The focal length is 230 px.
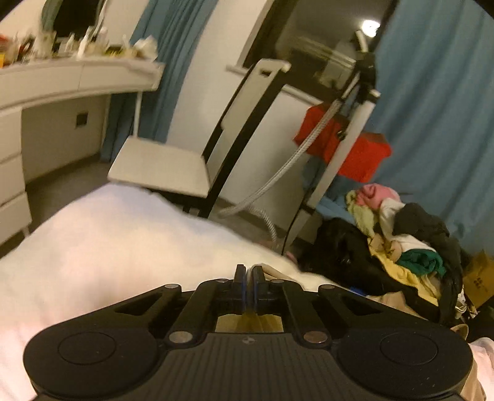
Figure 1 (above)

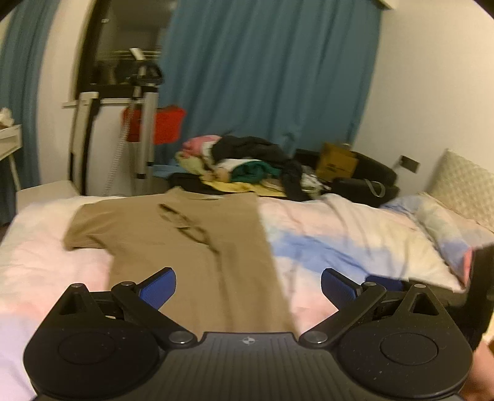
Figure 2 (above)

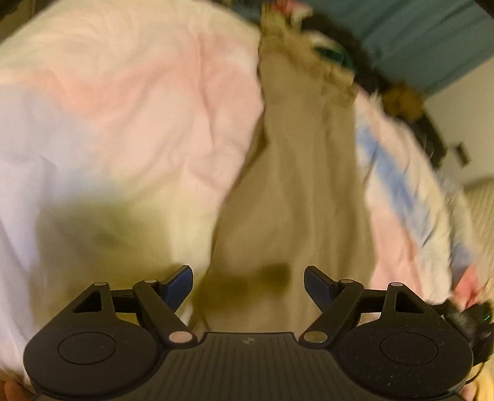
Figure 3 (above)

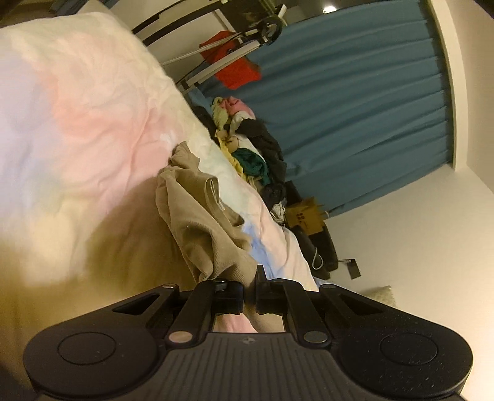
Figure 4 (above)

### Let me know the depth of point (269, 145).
1357 mm.

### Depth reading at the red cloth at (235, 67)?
1085 mm.

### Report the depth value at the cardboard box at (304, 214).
1904 mm.

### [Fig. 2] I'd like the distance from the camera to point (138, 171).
1051 mm.

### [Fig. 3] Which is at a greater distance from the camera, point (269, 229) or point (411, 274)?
Point (411, 274).

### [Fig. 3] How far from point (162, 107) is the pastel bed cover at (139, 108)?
24 mm.

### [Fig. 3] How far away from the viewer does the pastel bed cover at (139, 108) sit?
184 mm.

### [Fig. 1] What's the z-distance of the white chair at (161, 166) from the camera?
902 mm.

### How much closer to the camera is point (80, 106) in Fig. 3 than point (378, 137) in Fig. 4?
1515 mm.

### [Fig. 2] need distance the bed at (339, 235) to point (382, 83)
1744 mm.

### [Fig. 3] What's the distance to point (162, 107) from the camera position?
199 mm.

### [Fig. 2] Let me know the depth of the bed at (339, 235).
664 mm.

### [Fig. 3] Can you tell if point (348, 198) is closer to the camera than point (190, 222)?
No.

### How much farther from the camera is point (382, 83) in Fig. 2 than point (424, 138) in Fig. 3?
435 mm.

